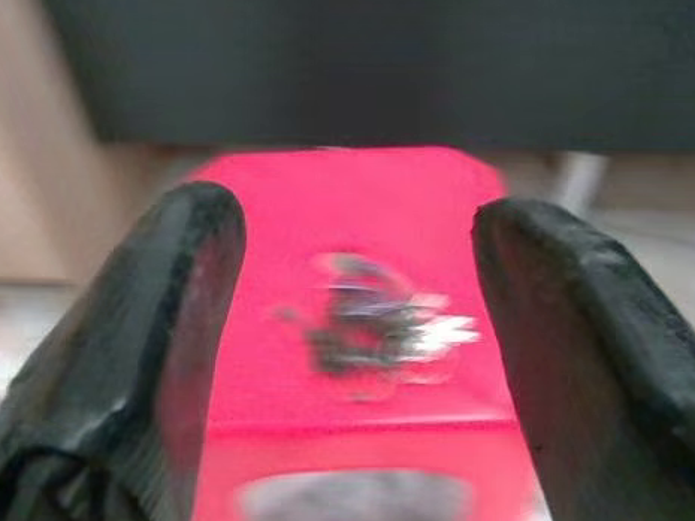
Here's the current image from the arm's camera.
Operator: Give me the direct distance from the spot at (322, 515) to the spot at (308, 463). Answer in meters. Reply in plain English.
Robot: Measured point to point, the spot at (322, 515) and the spot at (308, 463) are 0.417 m apart.
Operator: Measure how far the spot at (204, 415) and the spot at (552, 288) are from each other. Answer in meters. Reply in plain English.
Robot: Straight-line distance, the spot at (204, 415) to the spot at (552, 288): 0.046 m.
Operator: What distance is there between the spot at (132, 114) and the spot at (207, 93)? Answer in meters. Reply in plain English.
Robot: The real-world distance between the spot at (132, 114) and the spot at (207, 93) is approximately 0.120 m.
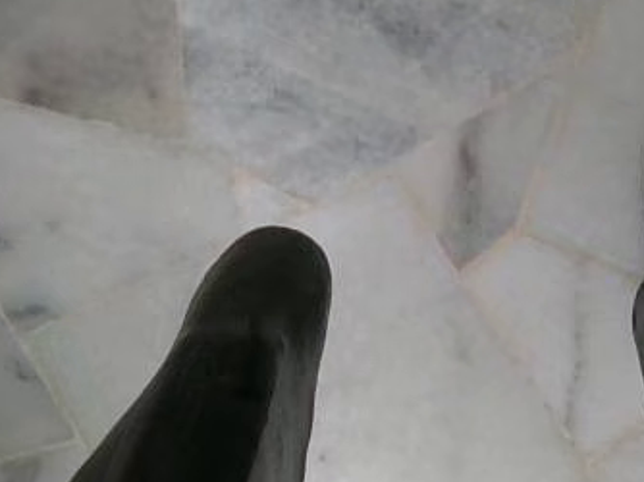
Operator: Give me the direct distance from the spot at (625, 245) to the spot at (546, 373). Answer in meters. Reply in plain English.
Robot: Measured point to point, the spot at (625, 245) and the spot at (546, 373) are 0.126 m apart.
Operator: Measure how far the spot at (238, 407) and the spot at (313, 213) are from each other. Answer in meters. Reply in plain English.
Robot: Straight-line distance, the spot at (238, 407) to the spot at (313, 213): 0.600 m.
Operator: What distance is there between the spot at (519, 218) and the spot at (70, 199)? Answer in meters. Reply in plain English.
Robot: The real-world distance between the spot at (519, 218) and the spot at (70, 199) is approximately 0.388 m.
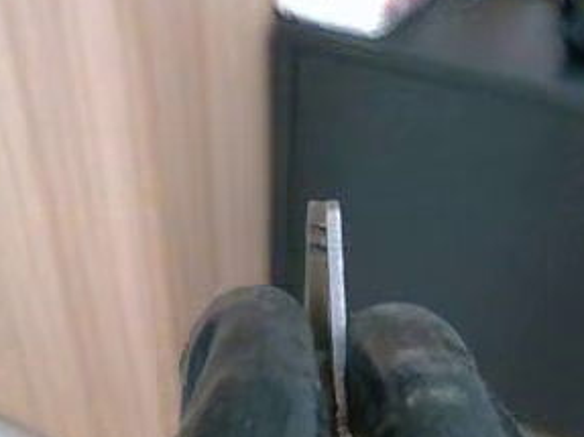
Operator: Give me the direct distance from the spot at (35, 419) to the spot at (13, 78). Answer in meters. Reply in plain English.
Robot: Measured point to point, the spot at (35, 419) and the spot at (13, 78) are 0.448 m apart.
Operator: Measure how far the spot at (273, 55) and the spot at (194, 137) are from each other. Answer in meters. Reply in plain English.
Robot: Straight-line distance, the spot at (273, 55) to the spot at (194, 137): 0.113 m.
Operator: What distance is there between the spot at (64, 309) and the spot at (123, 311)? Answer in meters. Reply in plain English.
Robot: The real-world distance between the spot at (64, 309) and the spot at (123, 311) is approximately 0.079 m.
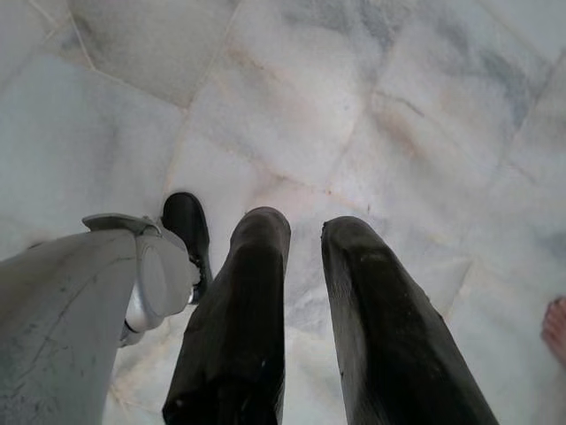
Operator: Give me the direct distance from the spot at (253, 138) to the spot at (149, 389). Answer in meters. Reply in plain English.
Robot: Measured point to point, the spot at (253, 138) and the spot at (149, 389) are 0.497 m apart.
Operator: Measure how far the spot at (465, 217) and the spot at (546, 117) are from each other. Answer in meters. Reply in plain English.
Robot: Straight-line distance, the spot at (465, 217) to the spot at (546, 117): 0.246 m.
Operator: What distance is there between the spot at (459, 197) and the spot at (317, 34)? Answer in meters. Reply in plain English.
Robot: The real-world distance between the spot at (459, 197) and the spot at (317, 34) is approximately 0.403 m.
